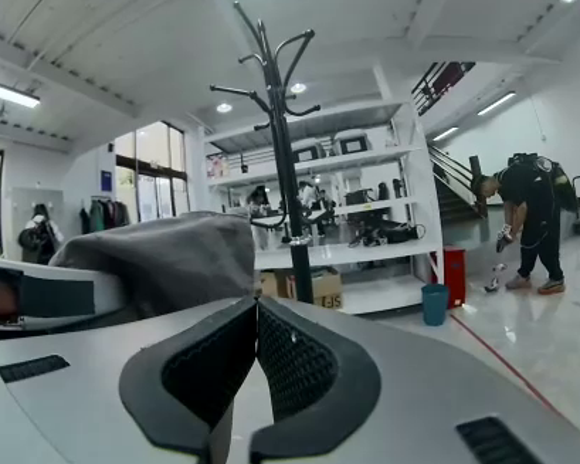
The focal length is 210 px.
> Of the surface at column 143, row 250 and the surface at column 308, row 141, which sits deeper in the scene?
the surface at column 308, row 141
> Which is at less depth: the surface at column 209, row 281 or the surface at column 308, row 13?
the surface at column 209, row 281
> Is the surface at column 417, row 273 in excess of 82 centimetres from the lens?
yes
